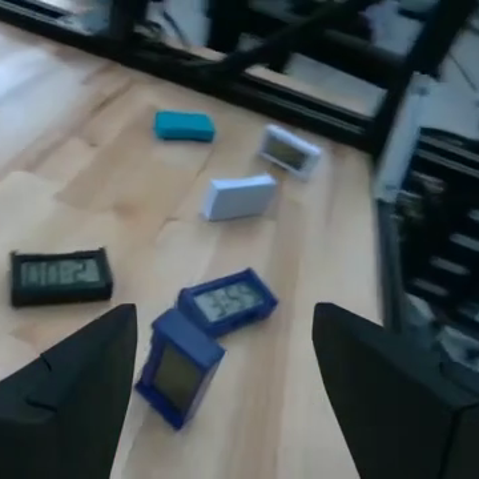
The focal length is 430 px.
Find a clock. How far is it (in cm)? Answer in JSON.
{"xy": [230, 301], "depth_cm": 28.8}
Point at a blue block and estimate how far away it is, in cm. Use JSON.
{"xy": [180, 125], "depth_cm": 44.7}
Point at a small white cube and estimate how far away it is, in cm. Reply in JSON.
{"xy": [240, 197], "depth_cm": 36.1}
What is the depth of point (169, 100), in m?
0.520
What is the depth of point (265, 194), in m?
0.374
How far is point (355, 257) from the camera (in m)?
0.378
